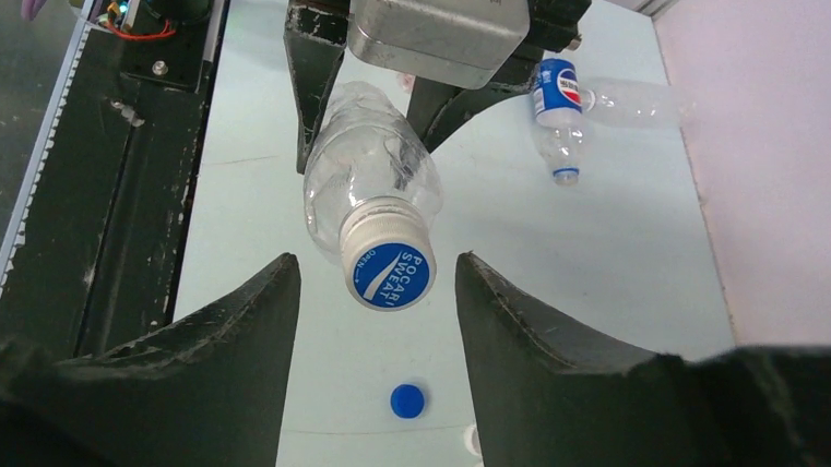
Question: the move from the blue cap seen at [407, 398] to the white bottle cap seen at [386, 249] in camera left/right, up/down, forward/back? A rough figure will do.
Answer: Left by 25mm, up by 168mm and back by 299mm

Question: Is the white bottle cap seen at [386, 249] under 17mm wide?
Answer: No

